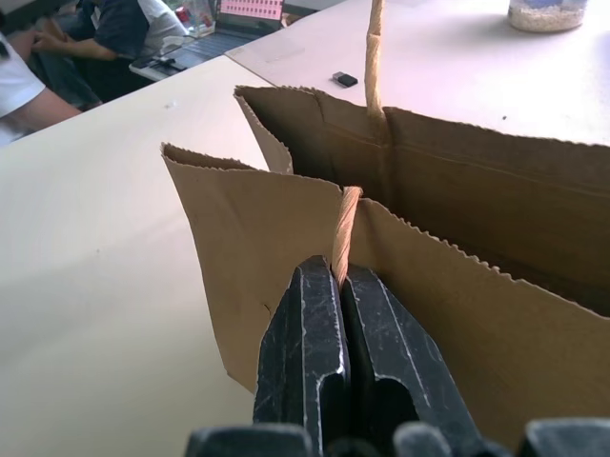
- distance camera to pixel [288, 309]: 7.1 cm
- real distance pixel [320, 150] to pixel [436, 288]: 6.4 cm
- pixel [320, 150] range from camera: 12.7 cm
